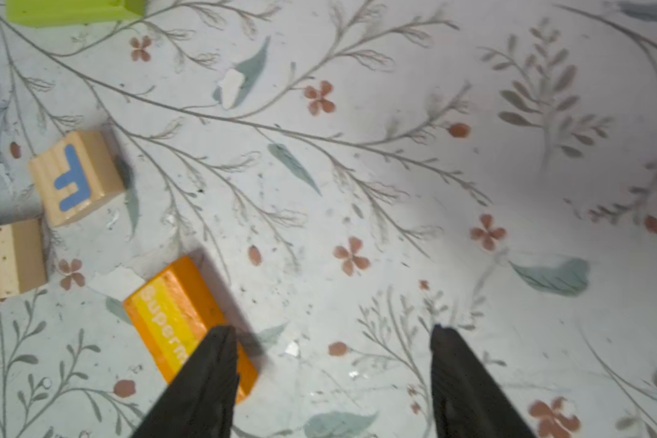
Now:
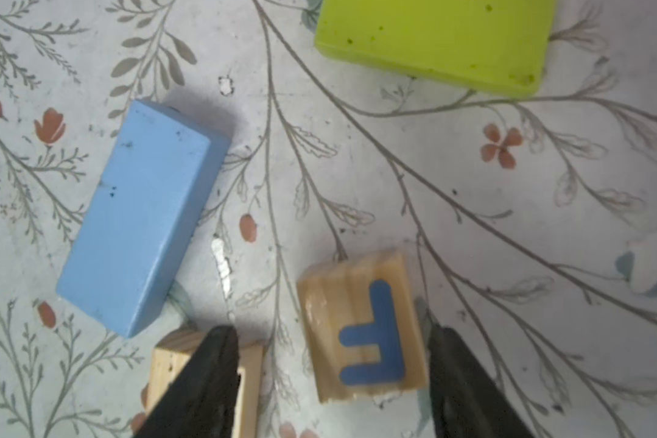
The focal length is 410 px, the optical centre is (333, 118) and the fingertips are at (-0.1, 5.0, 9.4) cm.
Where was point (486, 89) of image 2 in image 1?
[122, 17]
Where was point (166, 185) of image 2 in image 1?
out of view
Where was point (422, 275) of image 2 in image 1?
[115, 141]
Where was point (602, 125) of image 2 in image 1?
[190, 18]
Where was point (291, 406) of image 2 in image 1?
[62, 249]
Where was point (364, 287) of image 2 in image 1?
[61, 152]
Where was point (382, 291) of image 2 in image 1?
[70, 150]
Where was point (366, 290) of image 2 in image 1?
[62, 152]
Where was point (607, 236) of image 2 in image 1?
[205, 82]
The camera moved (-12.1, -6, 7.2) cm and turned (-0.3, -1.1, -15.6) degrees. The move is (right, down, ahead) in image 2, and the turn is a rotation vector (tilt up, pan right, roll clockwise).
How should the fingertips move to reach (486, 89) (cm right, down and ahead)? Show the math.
In image 1: (122, 17)
Lens distortion: small
Without the rotation = (122, 17) rotated by (0.3, 1.1, 15.6) degrees = (166, -36)
Parallax in x = 166 − 486 = -320 px
Pixels from centre = 166 − 333 = -167 px
Depth = (focal length × move right − pixels from centre × move ahead) ÷ parallax = (410 × (-12.1) − (-167) × 7.2) ÷ (-320) = (-4961 − (-1202.4)) ÷ (-320) = -3758.6 ÷ (-320) = 11.7 cm
Right of the camera = (x − centre x) × depth ÷ focal length = (486 − 333) × 11.7 ÷ 410 = 4.4 cm
Down from the camera = (y − centre y) × depth ÷ focal length = (89 − 118) × 11.7 ÷ 410 = -0.8 cm
From the fingertips = (right, down, depth) − fingertips = (4.4, -0.8, 11.7) − (-0.1, 5.0, 9.4) = (4.5, -5.8, 2.3) cm
Would closing now pinch that exact spot? no
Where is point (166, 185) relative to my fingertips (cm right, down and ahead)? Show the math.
In image 1: out of view, so can't triangulate
Depth by eye ≈ 11.9 cm
Right of the camera ≈ -4.9 cm
Down from the camera ≈ 1.8 cm
From the fingertips = (right, down, depth) − fingertips = (-4.9, 1.8, 11.9) − (-0.1, 5.0, 9.4) = (-4.8, -3.2, 2.5) cm
Would closing now pinch that exact spot? no
